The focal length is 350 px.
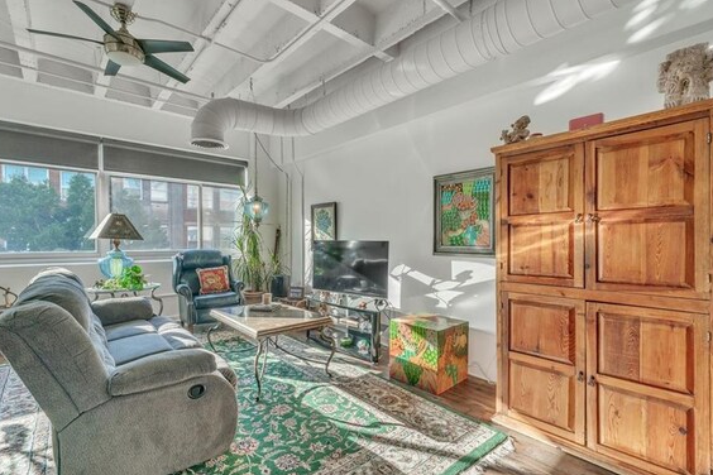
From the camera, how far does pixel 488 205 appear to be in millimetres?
3161

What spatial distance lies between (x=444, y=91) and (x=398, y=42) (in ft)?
2.02

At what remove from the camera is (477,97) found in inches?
124

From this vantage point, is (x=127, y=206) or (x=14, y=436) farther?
(x=127, y=206)

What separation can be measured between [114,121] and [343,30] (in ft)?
11.9

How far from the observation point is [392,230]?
4096 mm

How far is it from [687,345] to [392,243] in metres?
2.70

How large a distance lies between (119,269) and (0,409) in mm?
1765

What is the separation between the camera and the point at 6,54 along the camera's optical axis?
3.80 m

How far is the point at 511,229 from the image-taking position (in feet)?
7.77

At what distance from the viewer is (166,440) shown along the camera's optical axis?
1.78 m

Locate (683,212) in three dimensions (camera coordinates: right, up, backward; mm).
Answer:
(1586, 119, -1722)

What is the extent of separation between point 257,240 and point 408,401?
3640 mm

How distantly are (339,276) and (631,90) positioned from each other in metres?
3.05

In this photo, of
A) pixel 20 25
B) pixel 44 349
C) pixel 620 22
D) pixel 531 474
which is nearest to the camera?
pixel 44 349

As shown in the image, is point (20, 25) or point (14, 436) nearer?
point (14, 436)

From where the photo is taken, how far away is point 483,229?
3.21 meters

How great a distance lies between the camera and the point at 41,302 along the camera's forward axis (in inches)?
64.3

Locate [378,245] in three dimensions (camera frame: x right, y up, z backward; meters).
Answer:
(0.24, -0.09, -3.78)

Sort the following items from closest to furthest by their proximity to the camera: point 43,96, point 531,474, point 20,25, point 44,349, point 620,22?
point 44,349
point 531,474
point 620,22
point 20,25
point 43,96

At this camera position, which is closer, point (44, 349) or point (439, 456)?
point (44, 349)

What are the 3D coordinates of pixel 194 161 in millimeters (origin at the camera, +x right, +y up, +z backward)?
(-2486, 1170, -5410)

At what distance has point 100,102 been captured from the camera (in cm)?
460
